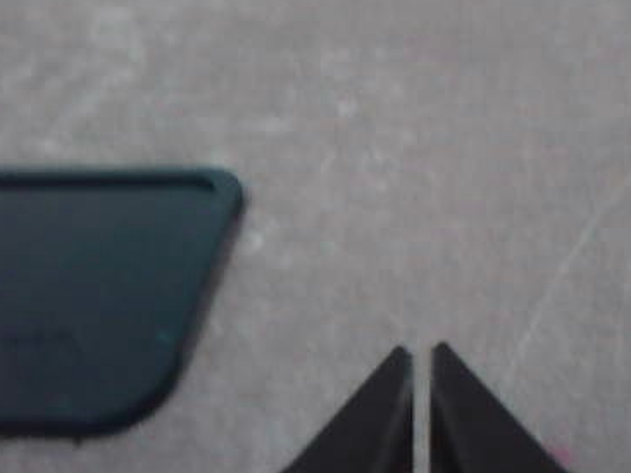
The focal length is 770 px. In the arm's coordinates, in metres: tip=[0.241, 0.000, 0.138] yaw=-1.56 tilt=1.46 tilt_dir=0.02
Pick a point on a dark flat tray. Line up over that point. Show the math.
Dark flat tray: at (16, 297)
Going straight down, the gripper lands: below the picture
Error right in the picture ≈ -0.170 m
Error up in the picture ≈ 0.164 m
Picture right, in the arm's axes = (cos(yaw), sin(yaw)) = (cos(-1.56), sin(-1.56)) = (0.011, -1.000)
Picture up, in the arm's axes = (-sin(yaw), cos(yaw)) = (1.000, 0.011)
Move = error right · picture right + error up · picture up = -0.170 · (0.011, -1.000) + 0.164 · (1.000, 0.011) = (0.162, 0.172) m
Target = tip + move = (0.241, 0.000) + (0.162, 0.172) = (0.403, 0.172) m
Distance to move = √(0.162² + 0.172²) = 0.236 m
Lined up before the move (within 0.02 m)? 0.236 ≥ 0.02, so no
